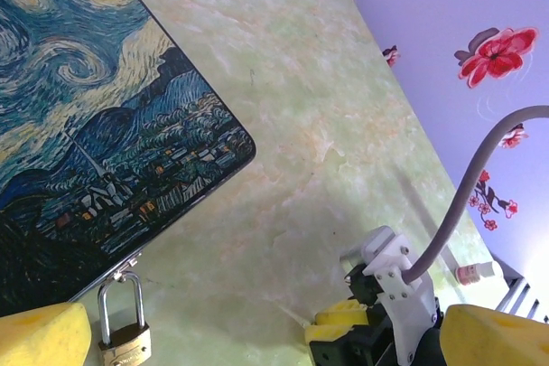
The gap between the jaw tips and the small brass padlock near [123, 344] is about 15 centimetres.
The forward offset of the starry-night box near [71, 135] from the gripper's fingertips along the approach axis is 10 centimetres.
Centering the tool tip on the starry-night box near [71, 135] calls for a sideways translation of 10 centimetres to the left.
